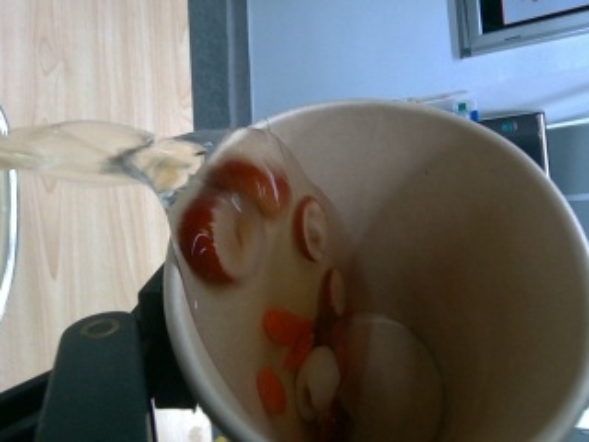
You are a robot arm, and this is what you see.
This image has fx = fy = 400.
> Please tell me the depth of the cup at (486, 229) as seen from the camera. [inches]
About 3.6 in.
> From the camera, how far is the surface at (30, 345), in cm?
About 32.3 cm.
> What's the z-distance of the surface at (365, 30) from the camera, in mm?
About 1442 mm.
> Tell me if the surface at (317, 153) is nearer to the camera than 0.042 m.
No.
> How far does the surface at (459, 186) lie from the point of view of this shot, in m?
About 0.096 m.
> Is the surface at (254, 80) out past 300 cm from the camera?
No.
